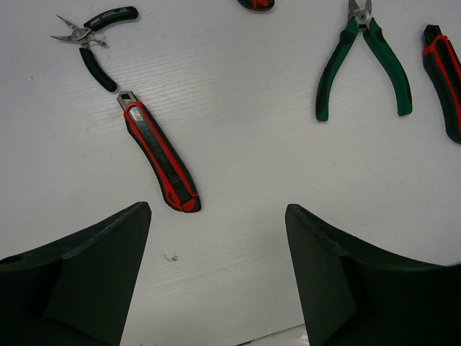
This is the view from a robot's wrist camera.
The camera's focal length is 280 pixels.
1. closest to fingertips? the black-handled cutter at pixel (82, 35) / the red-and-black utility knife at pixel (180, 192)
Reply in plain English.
Closer one's the red-and-black utility knife.
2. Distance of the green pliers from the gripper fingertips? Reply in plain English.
Estimated at 0.308 m.
